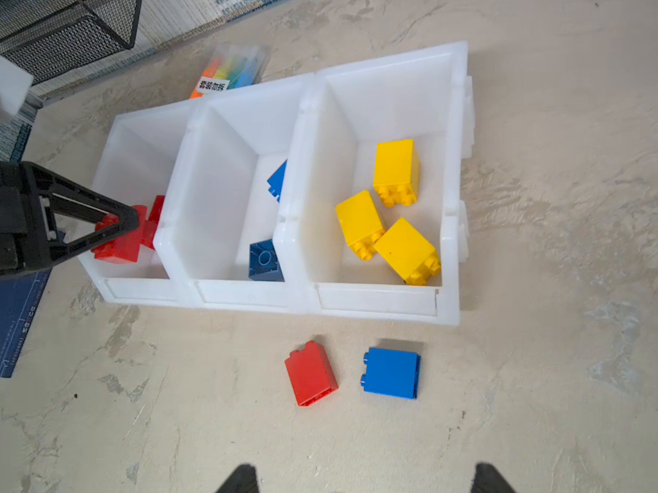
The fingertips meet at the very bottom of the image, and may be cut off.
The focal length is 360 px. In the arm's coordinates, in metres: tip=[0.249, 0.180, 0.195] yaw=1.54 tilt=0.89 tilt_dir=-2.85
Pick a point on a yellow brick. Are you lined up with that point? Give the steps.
Yellow brick: at (396, 163)
Spot straight below the gripper: (454, 452)
Gap right in the picture ≈ -0.022 m
Gap up in the picture ≈ 0.205 m
Picture right, in the arm's axes = (cos(yaw), sin(yaw)) = (cos(1.54), sin(1.54)) = (0.031, 1.000)
Picture up, in the arm's axes = (-sin(yaw), cos(yaw)) = (-1.000, 0.031)
Move = gap right * picture right + gap up * picture up = -0.022 * (0.031, 1.000) + 0.205 * (-1.000, 0.031) = (-0.206, -0.016) m
Target = tip + move = (0.249, 0.180) + (-0.206, -0.016) = (0.043, 0.164) m
Length of the move = sqrt((-0.206)^2 + (-0.016)^2) = 0.207 m
Lined up (within 0.02 m)? 0.207 >= 0.02, so no
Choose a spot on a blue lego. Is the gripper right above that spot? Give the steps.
Blue lego: at (393, 367)
Spot straight below the gripper: (454, 452)
Gap right in the picture ≈ -0.038 m
Gap up in the picture ≈ 0.055 m
Picture right, in the arm's axes = (cos(yaw), sin(yaw)) = (cos(1.54), sin(1.54)) = (0.031, 1.000)
Picture up, in the arm's axes = (-sin(yaw), cos(yaw)) = (-1.000, 0.031)
Move = gap right * picture right + gap up * picture up = -0.038 * (0.031, 1.000) + 0.055 * (-1.000, 0.031) = (-0.056, -0.036) m
Target = tip + move = (0.249, 0.180) + (-0.056, -0.036) = (0.193, 0.144) m
Length of the move = sqrt((-0.056)^2 + (-0.036)^2) = 0.067 m
Lined up (within 0.02 m)? 0.067 >= 0.02, so no
